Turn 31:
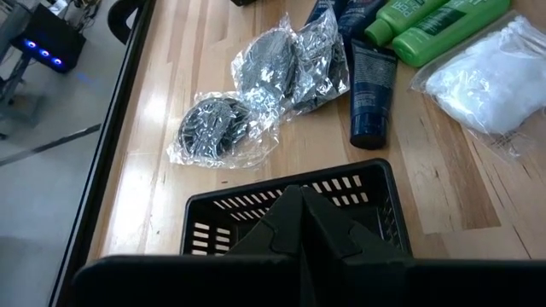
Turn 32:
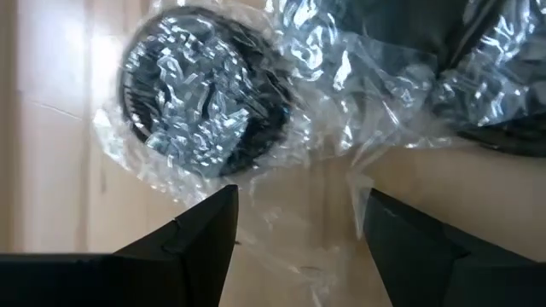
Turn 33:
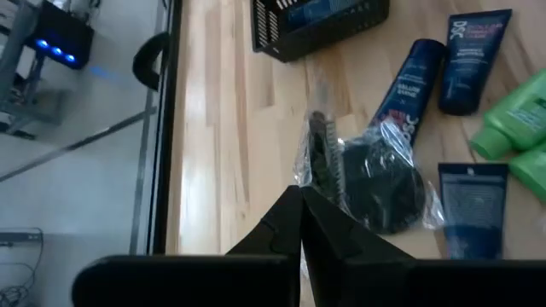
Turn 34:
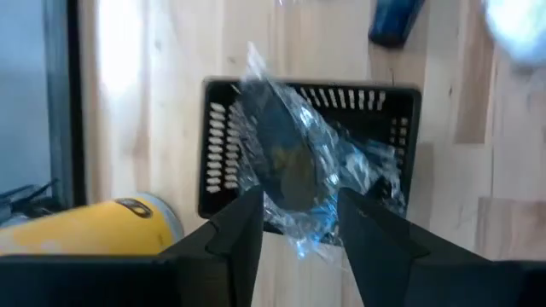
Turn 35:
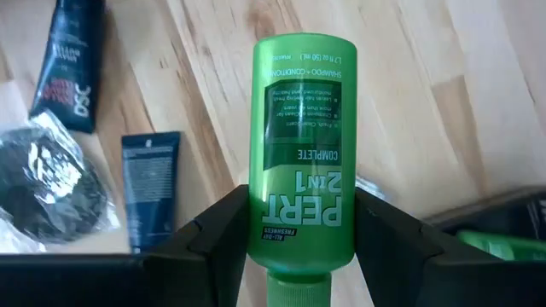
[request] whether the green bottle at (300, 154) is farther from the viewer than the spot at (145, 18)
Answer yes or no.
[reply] no
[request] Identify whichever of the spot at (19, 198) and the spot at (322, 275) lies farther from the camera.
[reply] the spot at (19, 198)
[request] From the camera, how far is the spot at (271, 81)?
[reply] around 0.092 meters
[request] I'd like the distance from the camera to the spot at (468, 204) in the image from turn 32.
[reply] around 0.100 meters
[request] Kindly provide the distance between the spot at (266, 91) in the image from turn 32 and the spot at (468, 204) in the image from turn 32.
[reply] around 0.087 meters
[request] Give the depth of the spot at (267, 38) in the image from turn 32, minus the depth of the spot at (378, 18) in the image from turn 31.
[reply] -0.137 meters
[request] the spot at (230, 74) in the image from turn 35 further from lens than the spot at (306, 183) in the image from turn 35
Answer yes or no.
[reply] yes
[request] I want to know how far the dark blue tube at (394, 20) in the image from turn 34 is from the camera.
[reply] around 0.195 meters
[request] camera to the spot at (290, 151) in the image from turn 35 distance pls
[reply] around 0.088 meters
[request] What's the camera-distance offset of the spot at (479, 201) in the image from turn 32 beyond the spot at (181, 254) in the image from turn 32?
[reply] around 0.040 meters
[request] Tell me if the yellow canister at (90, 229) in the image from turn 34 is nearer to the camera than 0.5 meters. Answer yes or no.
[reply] yes
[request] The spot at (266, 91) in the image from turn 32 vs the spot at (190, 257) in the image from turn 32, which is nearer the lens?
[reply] the spot at (190, 257) in the image from turn 32
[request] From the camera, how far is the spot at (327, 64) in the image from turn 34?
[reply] around 0.238 meters
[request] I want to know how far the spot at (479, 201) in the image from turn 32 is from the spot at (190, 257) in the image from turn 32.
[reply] around 0.100 meters
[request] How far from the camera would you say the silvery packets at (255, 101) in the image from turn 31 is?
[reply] around 0.295 meters
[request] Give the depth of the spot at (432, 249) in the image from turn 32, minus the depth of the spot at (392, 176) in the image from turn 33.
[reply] -0.169 meters
